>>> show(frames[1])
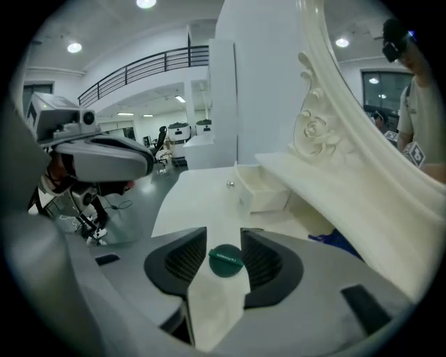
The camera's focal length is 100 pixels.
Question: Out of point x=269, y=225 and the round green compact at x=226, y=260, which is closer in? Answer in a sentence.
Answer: Between point x=269, y=225 and the round green compact at x=226, y=260, the one closer to the camera is the round green compact at x=226, y=260.

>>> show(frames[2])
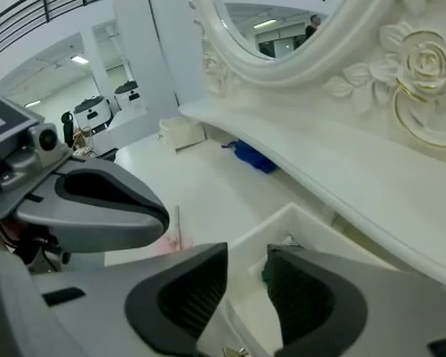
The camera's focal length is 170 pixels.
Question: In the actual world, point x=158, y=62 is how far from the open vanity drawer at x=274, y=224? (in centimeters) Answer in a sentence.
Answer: Measured in 3D, the distance from point x=158, y=62 to the open vanity drawer at x=274, y=224 is 140.5 centimetres.

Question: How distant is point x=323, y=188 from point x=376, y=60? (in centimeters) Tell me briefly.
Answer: From point x=376, y=60 to point x=323, y=188 it is 16.5 centimetres.

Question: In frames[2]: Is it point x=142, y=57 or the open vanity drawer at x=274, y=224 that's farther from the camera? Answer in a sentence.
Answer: Of point x=142, y=57 and the open vanity drawer at x=274, y=224, the one farther from the camera is point x=142, y=57.

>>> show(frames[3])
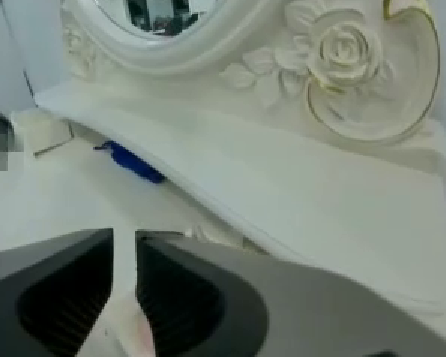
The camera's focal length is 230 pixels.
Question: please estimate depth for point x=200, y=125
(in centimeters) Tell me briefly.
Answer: The picture puts point x=200, y=125 at a depth of 29.5 centimetres.

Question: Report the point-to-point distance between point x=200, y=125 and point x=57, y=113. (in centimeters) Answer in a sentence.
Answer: In the real scene, point x=200, y=125 and point x=57, y=113 are separated by 28.3 centimetres, point to point.

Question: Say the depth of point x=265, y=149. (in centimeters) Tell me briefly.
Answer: Measured from the camera, point x=265, y=149 is 25.9 centimetres away.

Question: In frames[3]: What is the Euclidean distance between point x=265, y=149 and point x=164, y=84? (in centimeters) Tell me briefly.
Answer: Point x=265, y=149 and point x=164, y=84 sit about 18.2 centimetres from each other.

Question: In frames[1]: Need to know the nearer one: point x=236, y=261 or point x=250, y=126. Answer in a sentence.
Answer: Point x=236, y=261 and point x=250, y=126 differ in depth, and the closer of them is point x=236, y=261.

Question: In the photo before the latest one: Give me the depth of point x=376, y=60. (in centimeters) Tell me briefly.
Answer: The depth of point x=376, y=60 is 11.7 centimetres.

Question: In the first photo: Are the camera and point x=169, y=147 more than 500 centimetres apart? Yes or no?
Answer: no

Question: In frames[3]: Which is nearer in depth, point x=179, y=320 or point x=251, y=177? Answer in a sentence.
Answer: Comparing point x=179, y=320 and point x=251, y=177, the smaller distance from the camera belongs to point x=179, y=320.

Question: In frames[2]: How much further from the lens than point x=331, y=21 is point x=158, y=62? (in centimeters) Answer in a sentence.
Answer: Point x=158, y=62 is farther from the camera than point x=331, y=21 by 95.9 centimetres.

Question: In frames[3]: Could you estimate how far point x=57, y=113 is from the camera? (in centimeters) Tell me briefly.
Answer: From the lens, point x=57, y=113 is about 33.6 centimetres away.

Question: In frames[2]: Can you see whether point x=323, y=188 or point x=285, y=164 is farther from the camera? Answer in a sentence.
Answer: Between point x=323, y=188 and point x=285, y=164, the object deeper in the scene is point x=285, y=164.

